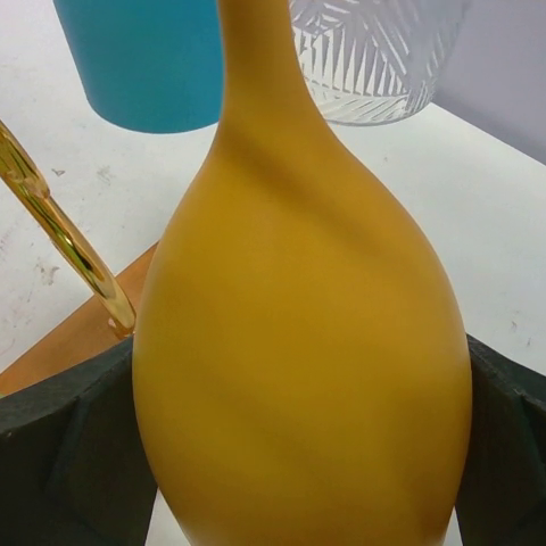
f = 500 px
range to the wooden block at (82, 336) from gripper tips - 24 cm
